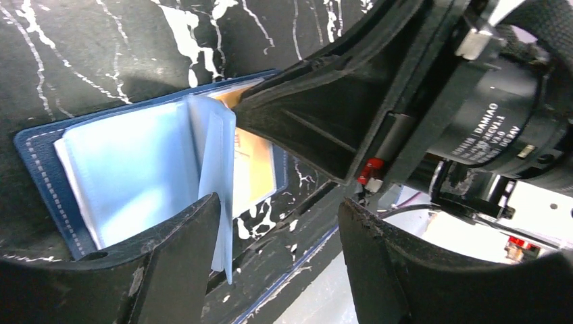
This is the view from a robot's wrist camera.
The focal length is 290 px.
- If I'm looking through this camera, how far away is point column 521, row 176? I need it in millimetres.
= 144
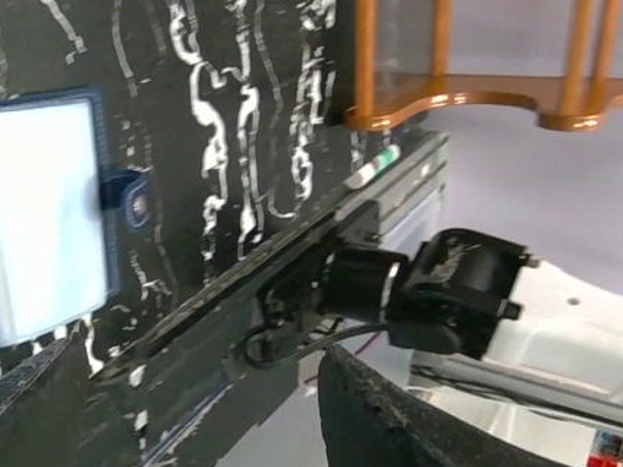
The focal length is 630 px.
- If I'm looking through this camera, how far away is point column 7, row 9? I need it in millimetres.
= 235
